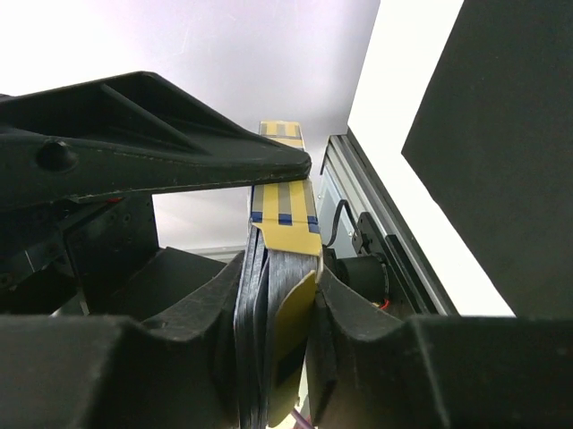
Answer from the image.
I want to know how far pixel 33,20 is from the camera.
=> It's 45 cm away.
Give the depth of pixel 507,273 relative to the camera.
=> Around 28 cm.
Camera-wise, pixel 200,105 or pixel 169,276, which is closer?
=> The closer one is pixel 200,105.
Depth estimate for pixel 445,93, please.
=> Roughly 35 cm from the viewpoint.
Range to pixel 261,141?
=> Estimated at 14 cm.
